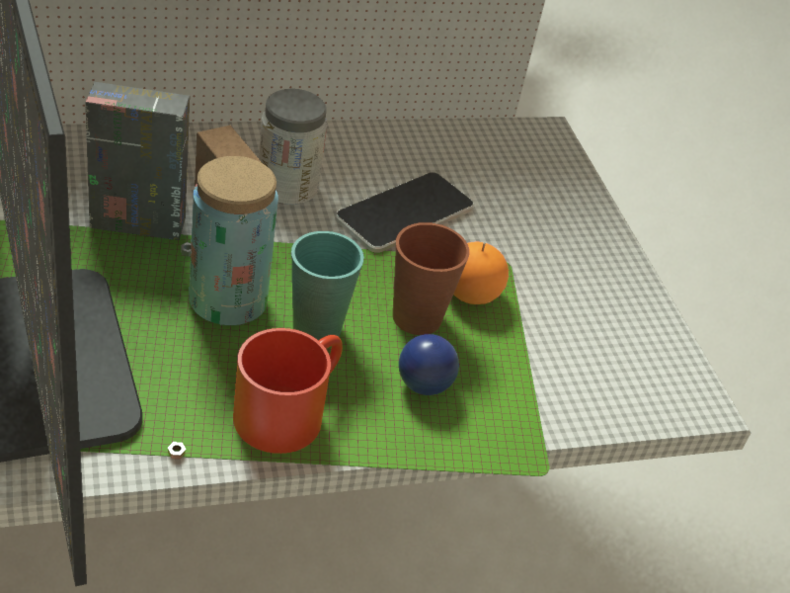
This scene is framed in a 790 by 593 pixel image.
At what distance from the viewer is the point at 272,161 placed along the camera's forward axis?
1244 millimetres

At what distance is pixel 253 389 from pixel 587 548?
1.13 metres

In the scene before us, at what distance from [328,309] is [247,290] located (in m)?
0.08

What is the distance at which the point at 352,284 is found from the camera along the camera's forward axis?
108.0cm

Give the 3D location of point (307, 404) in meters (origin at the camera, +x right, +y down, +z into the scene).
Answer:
(-0.074, 0.092, 0.994)

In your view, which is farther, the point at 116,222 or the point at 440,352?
the point at 116,222

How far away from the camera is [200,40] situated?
1483mm

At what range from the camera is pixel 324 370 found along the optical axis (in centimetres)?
102.4

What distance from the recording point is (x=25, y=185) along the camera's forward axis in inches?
28.90

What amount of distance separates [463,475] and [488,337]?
0.17 m

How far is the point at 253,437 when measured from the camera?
1018 millimetres

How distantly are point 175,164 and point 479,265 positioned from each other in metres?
0.32

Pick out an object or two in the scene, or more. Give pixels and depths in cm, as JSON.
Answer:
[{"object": "ball", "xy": [429, 365], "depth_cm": 106.5}, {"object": "jar", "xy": [293, 142], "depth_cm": 122.1}]

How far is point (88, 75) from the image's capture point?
58.23 inches

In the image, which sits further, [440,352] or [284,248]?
[284,248]

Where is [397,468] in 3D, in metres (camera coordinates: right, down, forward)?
(0.002, 0.153, 1.037)

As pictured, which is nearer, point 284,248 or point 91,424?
point 91,424

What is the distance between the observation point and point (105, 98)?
111.1cm
